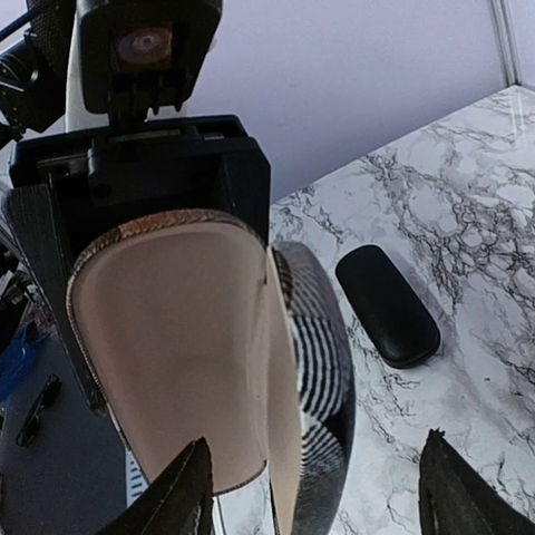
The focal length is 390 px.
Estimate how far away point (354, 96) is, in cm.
63.6
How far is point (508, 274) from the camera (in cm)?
37.2
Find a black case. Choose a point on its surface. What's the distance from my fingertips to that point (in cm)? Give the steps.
Where the fingertips would meet: at (316, 459), depth ~ 9.4 cm
Black case: at (396, 320), depth ~ 35.3 cm
Ahead = object depth - fingertip depth = 35.3 - 9.4 = 25.9 cm
Right of the fingertips ~ 7.8 cm
Down from the fingertips ~ 0.1 cm
Straight-line distance = sqrt(ahead**2 + right**2 + down**2) = sqrt(25.9**2 + 7.8**2 + 0.1**2) = 27.0 cm
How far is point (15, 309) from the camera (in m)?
0.94
